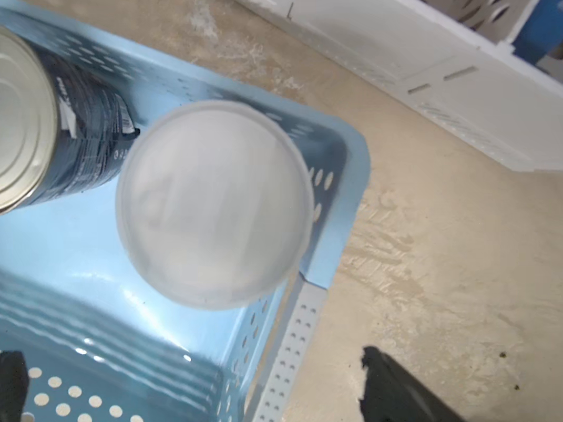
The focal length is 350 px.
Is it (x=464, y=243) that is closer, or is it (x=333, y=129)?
(x=333, y=129)

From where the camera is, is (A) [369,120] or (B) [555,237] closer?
(A) [369,120]

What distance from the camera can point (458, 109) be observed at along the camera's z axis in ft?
0.71

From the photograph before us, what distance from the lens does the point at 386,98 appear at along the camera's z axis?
24.6 cm

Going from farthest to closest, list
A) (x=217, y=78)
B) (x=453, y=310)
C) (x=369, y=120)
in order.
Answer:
1. (x=453, y=310)
2. (x=369, y=120)
3. (x=217, y=78)

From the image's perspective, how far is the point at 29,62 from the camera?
4.55 inches

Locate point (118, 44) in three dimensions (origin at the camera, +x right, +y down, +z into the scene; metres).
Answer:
(-0.072, -0.070, 0.141)

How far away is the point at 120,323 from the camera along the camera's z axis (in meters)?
0.24

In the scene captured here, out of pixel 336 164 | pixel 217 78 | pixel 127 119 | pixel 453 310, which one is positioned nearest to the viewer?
pixel 217 78

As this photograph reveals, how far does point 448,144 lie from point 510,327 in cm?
11.5

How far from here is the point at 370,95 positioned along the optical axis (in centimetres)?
24.4

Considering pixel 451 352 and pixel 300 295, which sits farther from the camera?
pixel 451 352

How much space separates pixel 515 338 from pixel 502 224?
6.9 centimetres

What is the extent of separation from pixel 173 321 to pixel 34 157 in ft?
0.52

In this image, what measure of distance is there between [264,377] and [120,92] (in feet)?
0.59

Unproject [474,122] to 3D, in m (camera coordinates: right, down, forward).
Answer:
(0.101, -0.047, 0.223)

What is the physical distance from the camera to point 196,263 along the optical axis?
11.7 cm

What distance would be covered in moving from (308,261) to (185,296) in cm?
6.4

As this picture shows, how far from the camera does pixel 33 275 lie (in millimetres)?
229

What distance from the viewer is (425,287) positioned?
0.27 meters

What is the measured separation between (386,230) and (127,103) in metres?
0.19

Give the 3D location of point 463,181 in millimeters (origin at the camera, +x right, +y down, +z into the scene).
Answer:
(109, -19, 259)

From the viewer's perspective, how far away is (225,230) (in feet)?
0.38
